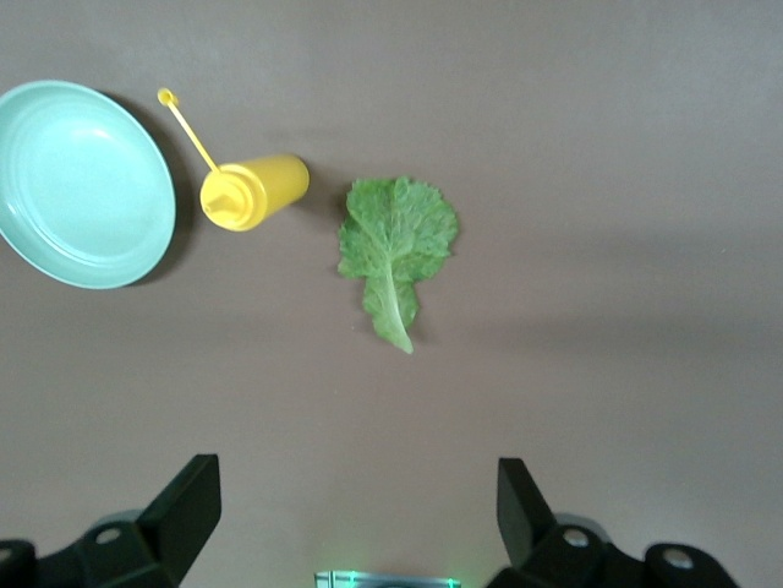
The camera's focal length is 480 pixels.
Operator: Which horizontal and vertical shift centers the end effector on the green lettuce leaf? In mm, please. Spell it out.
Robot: Right by seventeen millimetres, up by eighty-six millimetres.
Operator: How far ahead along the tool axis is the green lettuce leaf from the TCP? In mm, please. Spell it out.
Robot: Three hundred five millimetres.
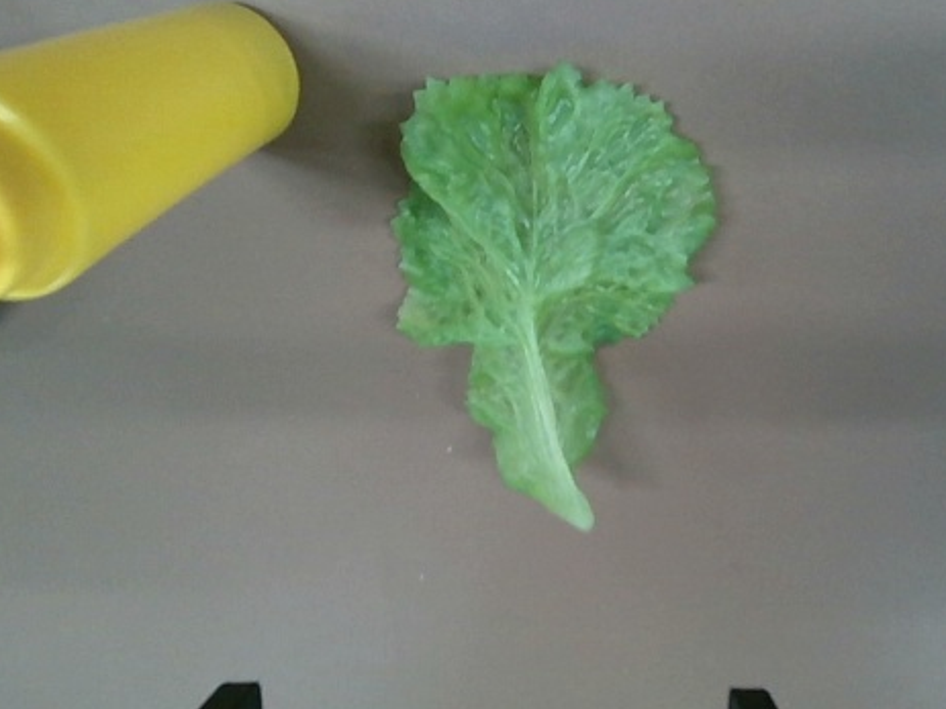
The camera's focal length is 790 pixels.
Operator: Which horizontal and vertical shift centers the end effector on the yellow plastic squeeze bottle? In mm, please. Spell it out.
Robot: Left by ninety-two millimetres, up by one hundred fourteen millimetres.
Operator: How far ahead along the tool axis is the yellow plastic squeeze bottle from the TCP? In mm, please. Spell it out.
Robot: Eight millimetres.
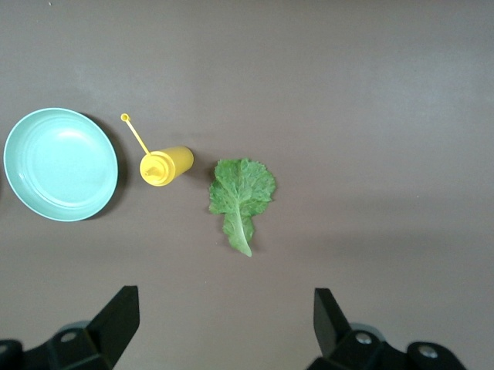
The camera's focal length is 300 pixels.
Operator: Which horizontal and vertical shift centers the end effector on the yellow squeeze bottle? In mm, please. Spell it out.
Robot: Left by ninety-nine millimetres, up by sixty millimetres.
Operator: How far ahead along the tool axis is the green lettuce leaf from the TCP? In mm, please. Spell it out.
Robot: Three hundred sixty-three millimetres.
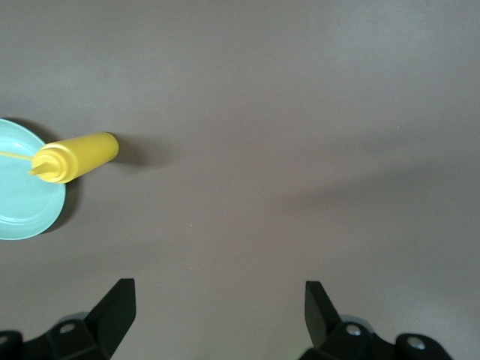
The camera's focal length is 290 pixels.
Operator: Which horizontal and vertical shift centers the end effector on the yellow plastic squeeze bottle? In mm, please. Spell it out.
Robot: Left by one hundred eighty-six millimetres, up by sixty-four millimetres.
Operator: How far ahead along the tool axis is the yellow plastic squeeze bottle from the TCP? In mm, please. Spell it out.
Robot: One hundred sixty-eight millimetres.
